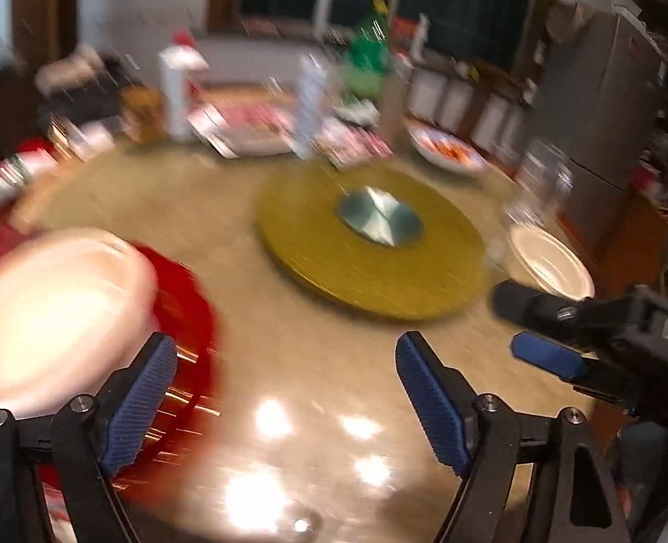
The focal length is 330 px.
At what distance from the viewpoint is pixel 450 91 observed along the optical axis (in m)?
1.470

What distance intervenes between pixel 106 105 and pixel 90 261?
570mm

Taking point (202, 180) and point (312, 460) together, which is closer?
point (312, 460)

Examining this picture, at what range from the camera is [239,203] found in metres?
0.432

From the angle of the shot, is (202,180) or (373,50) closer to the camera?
(202,180)

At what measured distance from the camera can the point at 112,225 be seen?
0.343 metres

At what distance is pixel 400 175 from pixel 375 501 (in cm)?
50.0

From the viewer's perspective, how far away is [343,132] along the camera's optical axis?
648mm

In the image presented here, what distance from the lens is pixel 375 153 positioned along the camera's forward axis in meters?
0.568

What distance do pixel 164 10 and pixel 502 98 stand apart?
1907 millimetres

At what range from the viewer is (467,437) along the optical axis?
70mm

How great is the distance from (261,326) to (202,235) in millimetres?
146

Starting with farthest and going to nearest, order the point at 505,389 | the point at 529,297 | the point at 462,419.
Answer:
the point at 505,389 → the point at 529,297 → the point at 462,419

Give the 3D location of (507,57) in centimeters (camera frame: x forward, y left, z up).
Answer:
(154.4, -116.8, 129.3)

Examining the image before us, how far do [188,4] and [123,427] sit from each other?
1.864 m

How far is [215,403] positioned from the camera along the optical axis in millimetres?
241

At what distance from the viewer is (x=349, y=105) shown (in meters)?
0.782

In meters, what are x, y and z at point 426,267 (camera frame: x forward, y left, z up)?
(0.398, -0.115, 0.003)

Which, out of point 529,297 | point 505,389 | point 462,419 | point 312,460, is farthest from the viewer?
point 505,389

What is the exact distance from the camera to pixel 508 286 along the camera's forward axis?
139 mm

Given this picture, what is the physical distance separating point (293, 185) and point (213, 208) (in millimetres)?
120

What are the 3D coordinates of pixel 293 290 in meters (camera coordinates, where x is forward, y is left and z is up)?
(0.347, 0.043, -0.020)

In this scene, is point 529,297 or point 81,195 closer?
point 529,297
